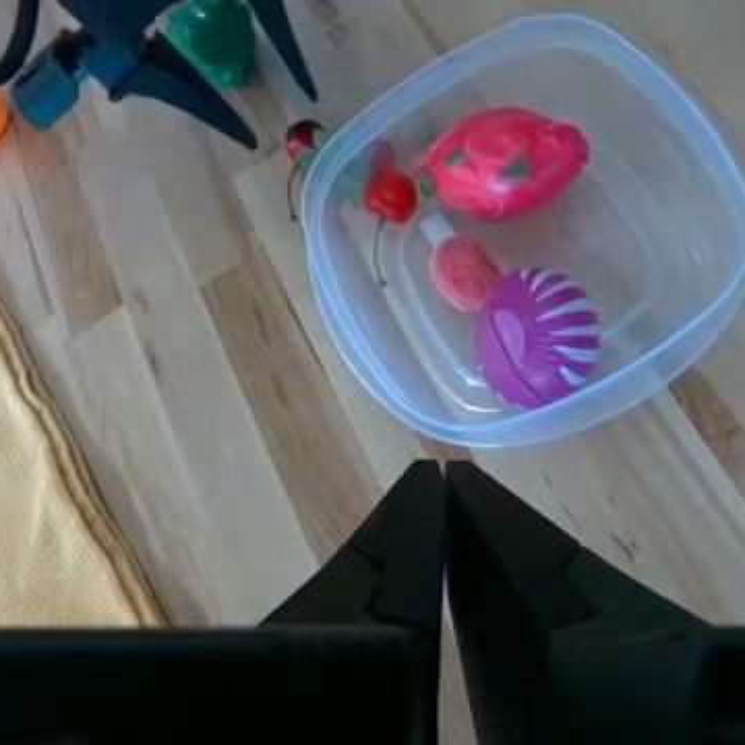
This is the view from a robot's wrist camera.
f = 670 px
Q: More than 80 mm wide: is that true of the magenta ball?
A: no
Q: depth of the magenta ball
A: approximately 260 mm
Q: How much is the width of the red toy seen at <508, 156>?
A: approximately 61 mm
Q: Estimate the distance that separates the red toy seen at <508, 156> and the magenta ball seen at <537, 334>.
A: approximately 76 mm
